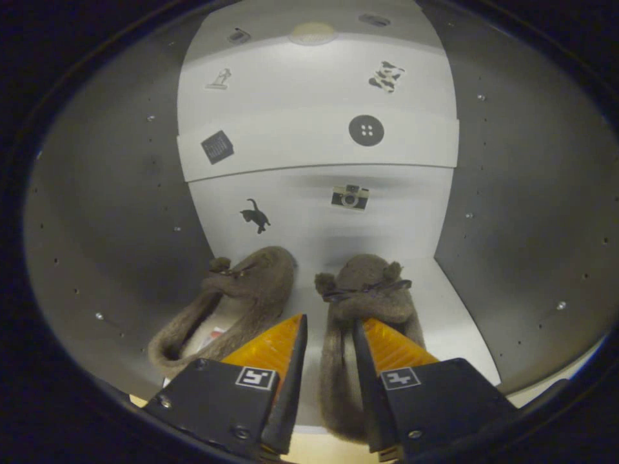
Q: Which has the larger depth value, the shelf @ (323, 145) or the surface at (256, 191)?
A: The surface at (256, 191).
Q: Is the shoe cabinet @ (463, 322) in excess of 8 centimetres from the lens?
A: Yes.
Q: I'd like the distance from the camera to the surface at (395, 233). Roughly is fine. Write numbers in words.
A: Twenty-six centimetres.
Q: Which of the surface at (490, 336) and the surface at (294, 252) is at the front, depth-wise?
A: The surface at (490, 336).
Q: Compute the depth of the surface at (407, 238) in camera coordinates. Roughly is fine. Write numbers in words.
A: Twenty-six centimetres.
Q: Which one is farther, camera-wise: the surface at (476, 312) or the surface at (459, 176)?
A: The surface at (459, 176).
